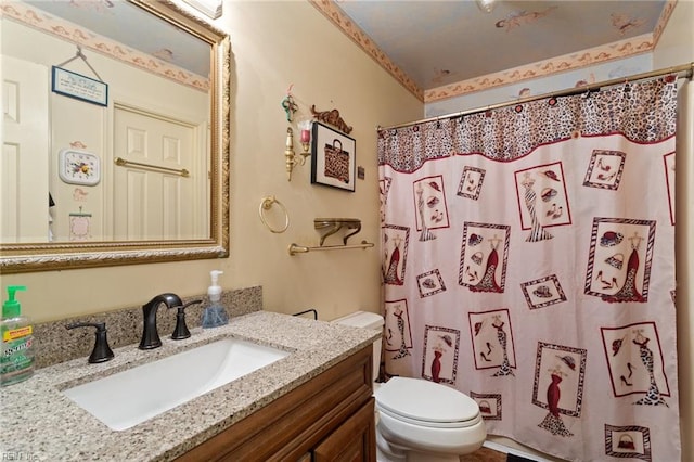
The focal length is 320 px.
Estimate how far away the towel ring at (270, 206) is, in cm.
134.3
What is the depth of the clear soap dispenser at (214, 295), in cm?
105.0
